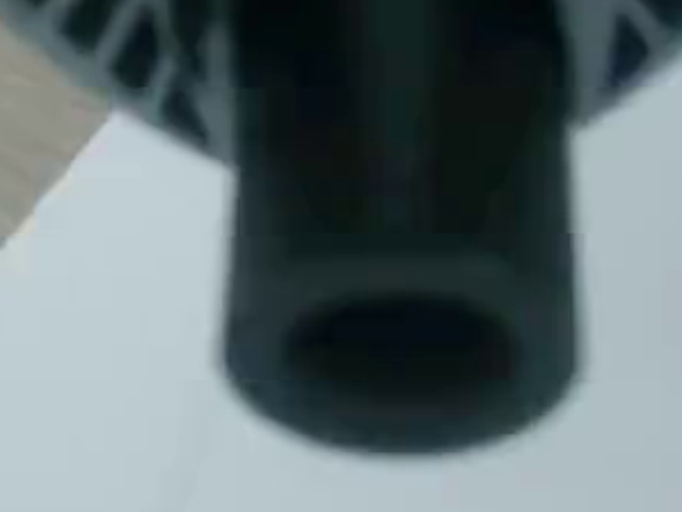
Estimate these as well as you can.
What's the camera's distance to pixel (239, 508)?
[A] 14.0cm
[B] 24.1cm
[B] 24.1cm
Between pixel (651, 108) and pixel (637, 289), how far is it?
[A] 15.0cm
[B] 29.3cm
[C] 7.6cm
[D] 3.9cm
[D] 3.9cm
camera to pixel (651, 108) distance pls
[A] 21.1cm
[B] 35.2cm
[A] 21.1cm
9cm — is pixel (637, 289) closer than that to the camera?
[A] Yes
[B] No
[B] No
So how far away from us is pixel (568, 481) in this picture?
[A] 24.0cm
[B] 7.2cm
[C] 10.7cm
[D] 16.1cm
[A] 24.0cm
